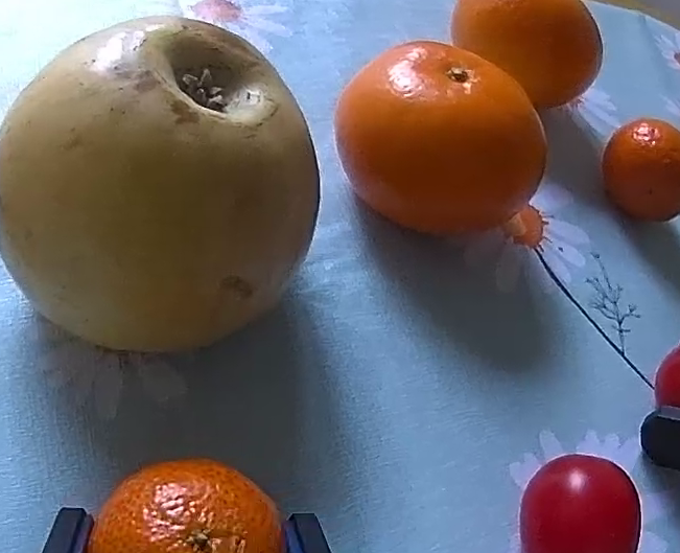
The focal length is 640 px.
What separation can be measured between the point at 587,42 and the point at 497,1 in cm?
3.7

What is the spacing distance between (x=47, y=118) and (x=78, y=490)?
7.5cm

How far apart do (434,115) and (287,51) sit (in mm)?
89

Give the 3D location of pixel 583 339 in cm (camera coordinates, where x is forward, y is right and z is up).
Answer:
(18.4, 7.4, -1.6)

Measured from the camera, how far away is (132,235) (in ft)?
0.347

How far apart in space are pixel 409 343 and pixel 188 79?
0.280 feet

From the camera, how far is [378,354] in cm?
15.9

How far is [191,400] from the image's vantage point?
13.9cm

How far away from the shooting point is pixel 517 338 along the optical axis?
0.578 feet

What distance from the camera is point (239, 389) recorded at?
0.144 metres

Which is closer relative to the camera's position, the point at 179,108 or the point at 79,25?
the point at 179,108

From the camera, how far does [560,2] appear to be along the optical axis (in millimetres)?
213

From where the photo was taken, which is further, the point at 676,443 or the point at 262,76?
the point at 676,443

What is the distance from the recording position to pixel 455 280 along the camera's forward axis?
181 mm

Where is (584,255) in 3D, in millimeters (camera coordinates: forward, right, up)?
(206, 82, 9)

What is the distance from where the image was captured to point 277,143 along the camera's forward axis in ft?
0.386

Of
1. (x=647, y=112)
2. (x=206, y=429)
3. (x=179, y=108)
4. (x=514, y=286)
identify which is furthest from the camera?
(x=647, y=112)

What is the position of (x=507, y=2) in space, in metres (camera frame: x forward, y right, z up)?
(0.212, 0.064, 0.098)

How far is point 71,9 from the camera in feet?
0.694

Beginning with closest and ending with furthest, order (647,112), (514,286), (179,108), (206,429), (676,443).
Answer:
(179,108) → (206,429) → (676,443) → (514,286) → (647,112)

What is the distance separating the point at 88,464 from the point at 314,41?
173 millimetres

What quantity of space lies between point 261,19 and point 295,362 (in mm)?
144
